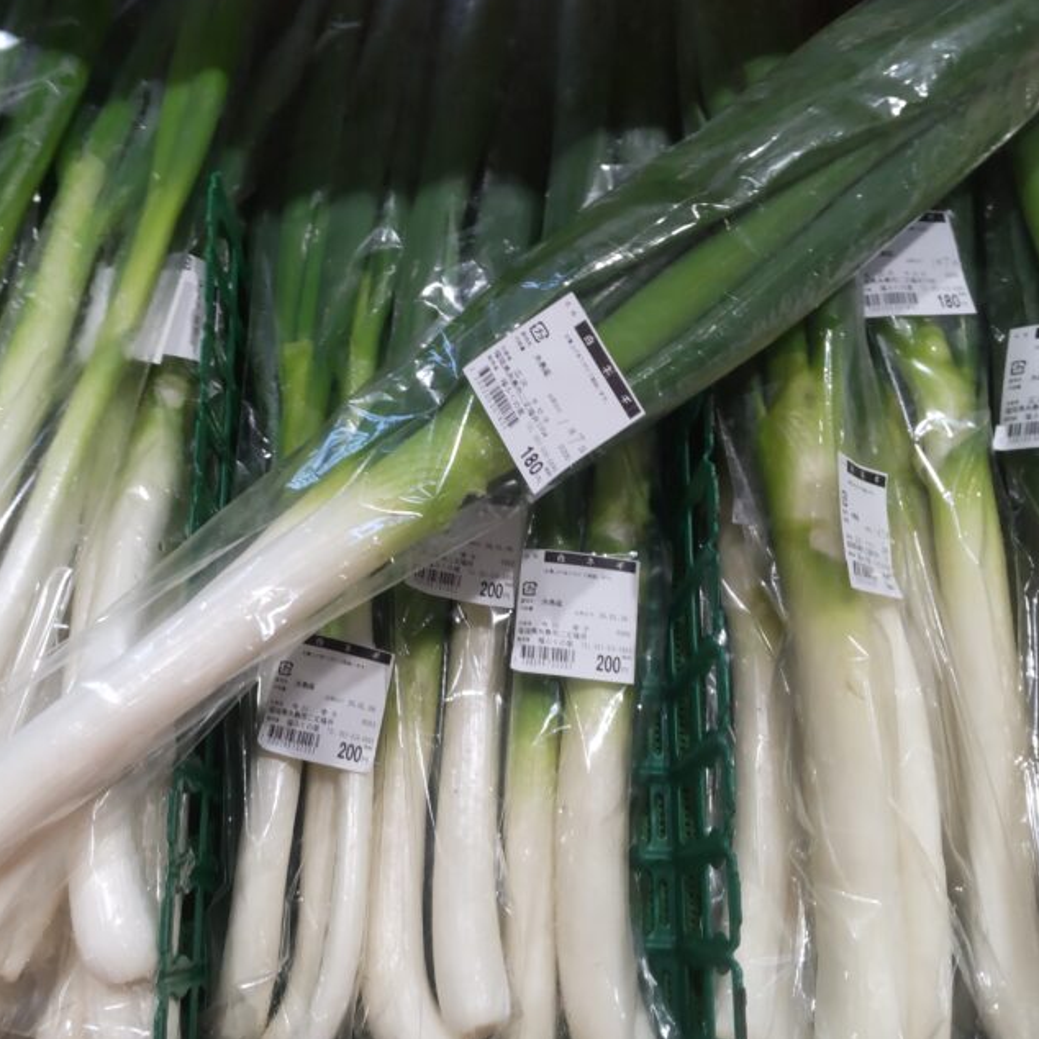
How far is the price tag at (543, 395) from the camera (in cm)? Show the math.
Opposite edges: (514, 327), (590, 455)
Physical size ≈ 5.9 cm
Apparent size = √((590 - 514)² + (455 - 327)²) = 149 px
Focal length ≈ 1090 px
Depth = focal length × physical size / apparent size = 1090 × 5.9 / 149 = 43.2 cm
